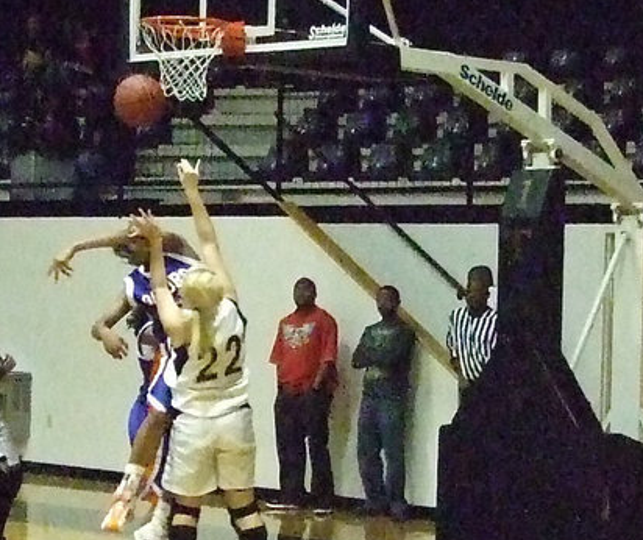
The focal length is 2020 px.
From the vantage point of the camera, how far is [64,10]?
75.7 ft

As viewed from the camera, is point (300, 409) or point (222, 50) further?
point (300, 409)

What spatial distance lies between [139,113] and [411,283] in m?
4.72

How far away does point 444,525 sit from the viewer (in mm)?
13118

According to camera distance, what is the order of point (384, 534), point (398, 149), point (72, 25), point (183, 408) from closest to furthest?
point (183, 408), point (384, 534), point (398, 149), point (72, 25)

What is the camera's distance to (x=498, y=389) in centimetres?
1288

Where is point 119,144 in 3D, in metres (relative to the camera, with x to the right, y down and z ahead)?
(-1.93, -1.20, 19.27)

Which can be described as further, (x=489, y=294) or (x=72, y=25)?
(x=72, y=25)

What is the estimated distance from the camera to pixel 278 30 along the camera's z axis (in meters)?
12.3

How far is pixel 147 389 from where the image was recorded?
11030 mm

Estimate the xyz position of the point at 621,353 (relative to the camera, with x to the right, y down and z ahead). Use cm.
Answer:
(202, 56, 1371)

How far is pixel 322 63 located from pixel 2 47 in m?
11.8

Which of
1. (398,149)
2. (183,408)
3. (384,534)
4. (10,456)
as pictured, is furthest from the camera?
(398,149)

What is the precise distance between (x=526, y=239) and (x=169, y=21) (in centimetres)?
263

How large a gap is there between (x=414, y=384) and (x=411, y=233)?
1.26 metres

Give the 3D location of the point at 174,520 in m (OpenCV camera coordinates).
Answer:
(-0.72, 1.22, 9.78)

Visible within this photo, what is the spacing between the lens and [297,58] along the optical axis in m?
12.1

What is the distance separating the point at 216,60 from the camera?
1219cm

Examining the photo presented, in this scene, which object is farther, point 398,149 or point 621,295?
point 398,149

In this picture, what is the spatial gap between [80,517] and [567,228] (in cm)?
427

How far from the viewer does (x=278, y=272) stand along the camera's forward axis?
16.9 meters

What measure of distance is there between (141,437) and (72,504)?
205 inches

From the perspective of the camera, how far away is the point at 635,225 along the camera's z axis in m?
13.7
